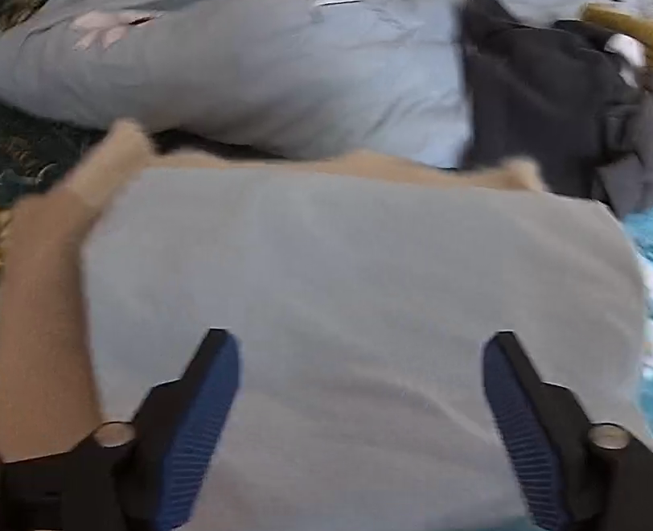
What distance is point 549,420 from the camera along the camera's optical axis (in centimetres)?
7.8

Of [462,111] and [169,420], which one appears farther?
[462,111]

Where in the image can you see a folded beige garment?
(43, 285)

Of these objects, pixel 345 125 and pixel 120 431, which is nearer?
pixel 120 431

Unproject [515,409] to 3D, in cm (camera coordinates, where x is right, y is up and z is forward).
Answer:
(3.6, -2.9, 8.9)

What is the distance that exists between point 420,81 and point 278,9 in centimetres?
18.2

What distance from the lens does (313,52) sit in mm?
453

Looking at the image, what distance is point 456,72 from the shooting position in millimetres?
553

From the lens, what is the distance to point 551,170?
1.613 feet

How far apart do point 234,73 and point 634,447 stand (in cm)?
45.3

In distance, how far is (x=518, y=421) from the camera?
87 mm

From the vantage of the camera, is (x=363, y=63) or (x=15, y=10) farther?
(x=15, y=10)

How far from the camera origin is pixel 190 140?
483 millimetres

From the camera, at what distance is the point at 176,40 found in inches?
17.08

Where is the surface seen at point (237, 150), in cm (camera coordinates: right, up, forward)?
(-9.3, 11.7, 49.7)

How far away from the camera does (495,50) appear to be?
56.2cm

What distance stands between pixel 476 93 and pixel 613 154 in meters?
0.177

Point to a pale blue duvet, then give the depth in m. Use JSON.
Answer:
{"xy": [268, 3], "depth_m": 0.450}

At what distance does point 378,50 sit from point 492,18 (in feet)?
0.730

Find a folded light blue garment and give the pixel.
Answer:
[364,325]
